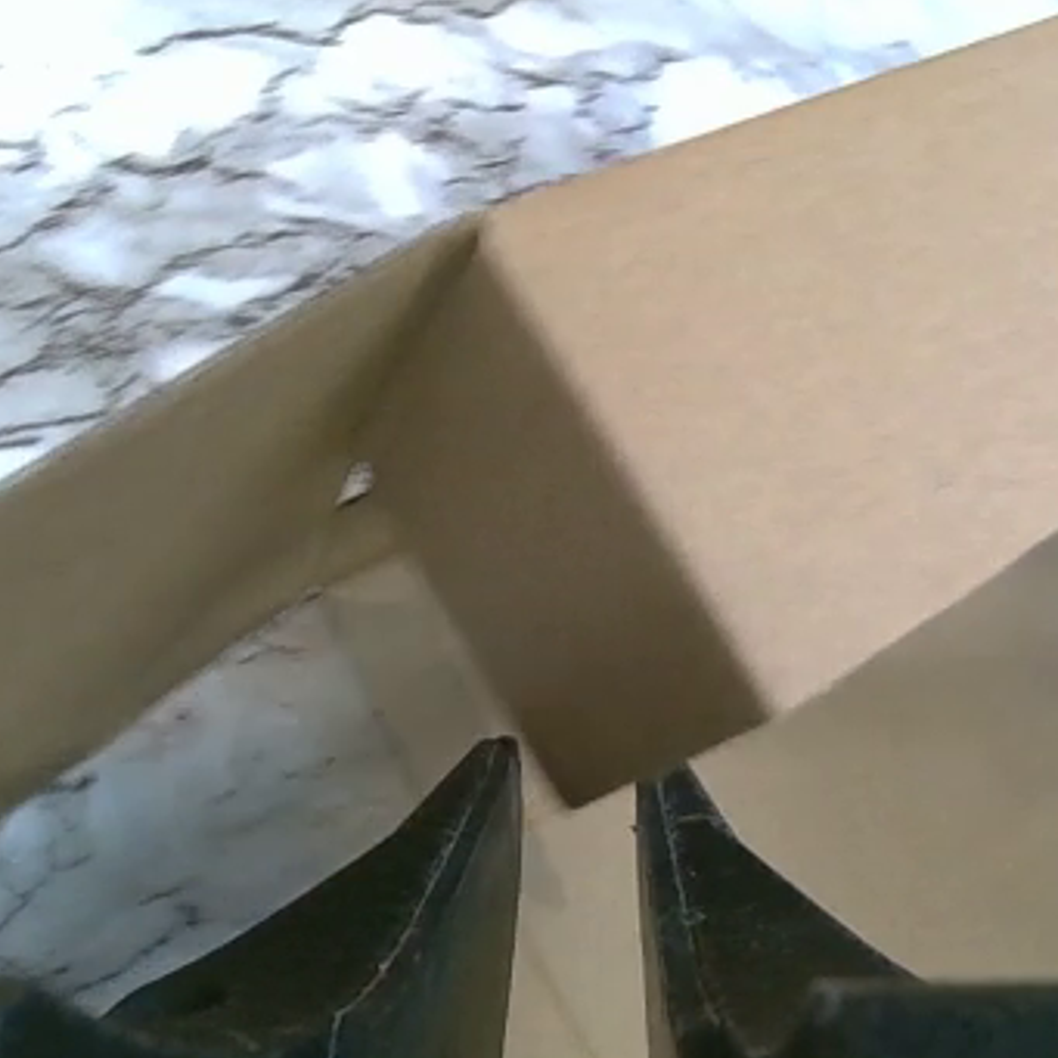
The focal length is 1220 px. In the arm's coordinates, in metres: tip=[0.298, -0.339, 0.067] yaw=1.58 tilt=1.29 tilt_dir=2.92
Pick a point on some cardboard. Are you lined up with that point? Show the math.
Cardboard: pixel (733, 407)
Spot straight below the gripper: (576, 776)
Gap right in the image ≈ -0.016 m, ignoring height (the point only appears right of the landing spot because of the viewpoint)
Gap up in the image ≈ 0.024 m
Image right, in the arm's axes = (cos(yaw), sin(yaw)) = (cos(1.58), sin(1.58)) = (-0.009, 1.000)
Image up, in the arm's axes = (-sin(yaw), cos(yaw)) = (-1.000, -0.009)
Move = gap right × image right + gap up × image up = -0.016 × (-0.009, 1.000) + 0.024 × (-1.000, -0.009) = (-0.024, -0.016) m
New position = tip + move = (0.298, -0.339) + (-0.024, -0.016) = (0.274, -0.355) m
Length of the move = √((-0.024)² + (-0.016)²) = 0.029 m
Lined up (within 0.02 m)? 0.029 ≥ 0.02, so no
